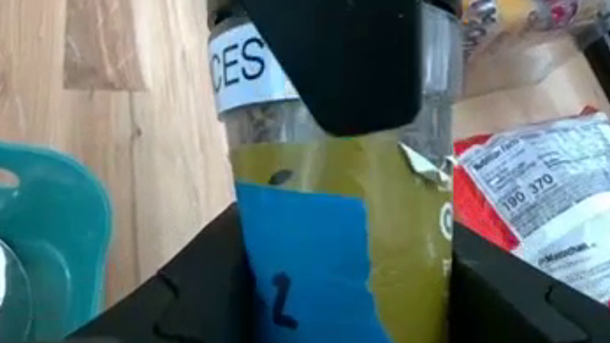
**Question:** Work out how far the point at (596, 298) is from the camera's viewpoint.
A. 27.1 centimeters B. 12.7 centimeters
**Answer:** A.

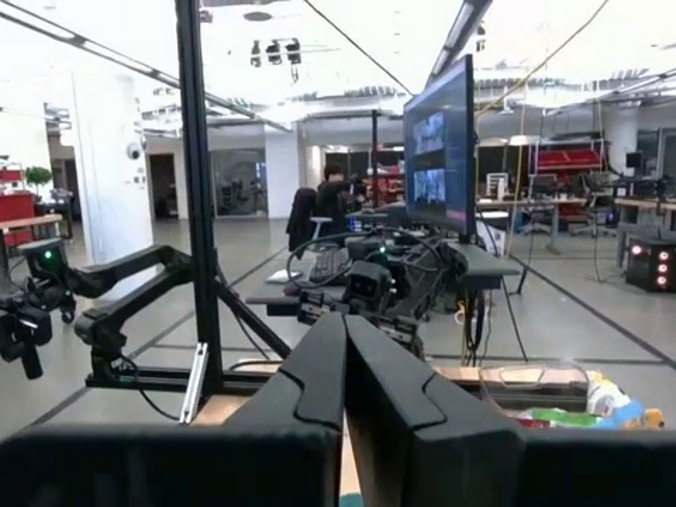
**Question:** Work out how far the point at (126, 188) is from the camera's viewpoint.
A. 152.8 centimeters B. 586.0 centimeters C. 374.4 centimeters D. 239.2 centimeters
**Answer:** C.

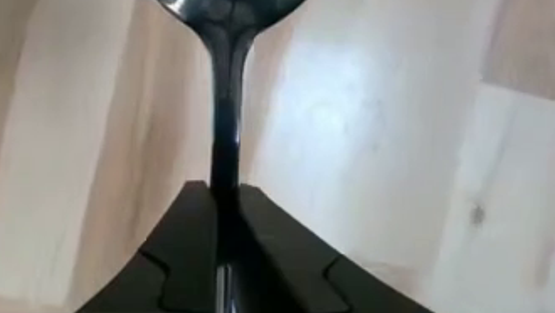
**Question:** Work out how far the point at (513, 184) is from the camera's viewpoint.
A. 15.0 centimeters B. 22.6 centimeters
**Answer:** B.

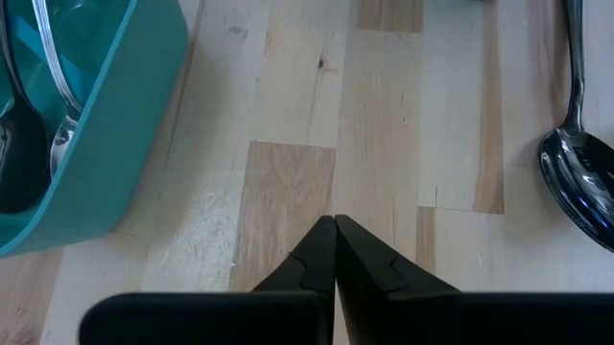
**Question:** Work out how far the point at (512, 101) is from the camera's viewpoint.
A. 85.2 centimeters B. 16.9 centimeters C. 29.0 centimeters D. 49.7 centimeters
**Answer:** B.

